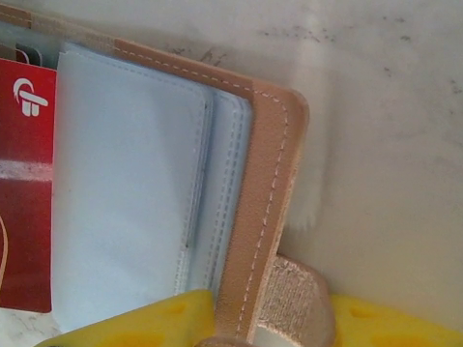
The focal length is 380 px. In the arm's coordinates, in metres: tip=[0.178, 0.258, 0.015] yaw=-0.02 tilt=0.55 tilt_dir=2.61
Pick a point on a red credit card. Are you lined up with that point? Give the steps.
Red credit card: at (5, 97)
Where the gripper would land: (268, 310)
Offset right in the picture ~ -0.080 m
Offset up in the picture ~ 0.051 m
Picture right, in the arm's axes = (cos(yaw), sin(yaw)) = (cos(-0.02), sin(-0.02)) = (1.000, -0.020)
Picture up, in the arm's axes = (-sin(yaw), cos(yaw)) = (0.020, 1.000)
Move = offset right * picture right + offset up * picture up = -0.080 * (1.000, -0.020) + 0.051 * (0.020, 1.000) = (-0.079, 0.053) m
New position = tip + move = (0.178, 0.258) + (-0.079, 0.053) = (0.099, 0.311) m
Length of the move = sqrt((-0.079)**2 + 0.053**2) = 0.095 m
Lined up (within 0.02 m)? 0.095 >= 0.02, so no
